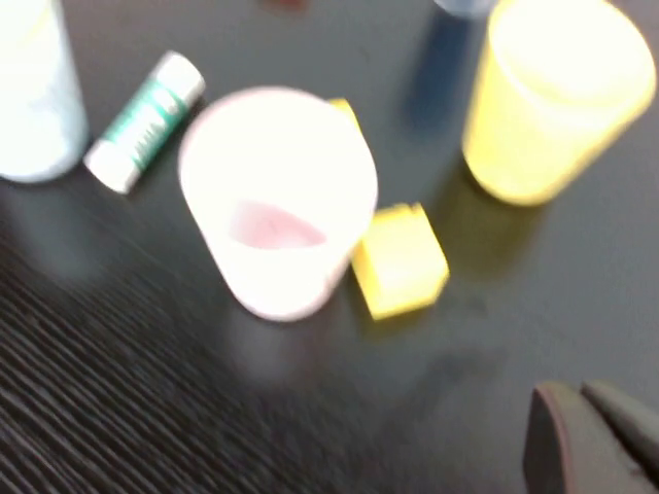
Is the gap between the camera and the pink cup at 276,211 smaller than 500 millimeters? Yes
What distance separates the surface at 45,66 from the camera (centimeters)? 29.2 centimeters from the camera.
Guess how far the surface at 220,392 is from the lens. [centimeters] The depth is 31.2 centimeters.
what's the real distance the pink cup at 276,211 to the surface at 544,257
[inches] It's about 6.2 inches.
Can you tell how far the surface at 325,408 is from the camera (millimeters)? 313 millimeters from the camera.
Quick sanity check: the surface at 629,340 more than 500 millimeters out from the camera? No
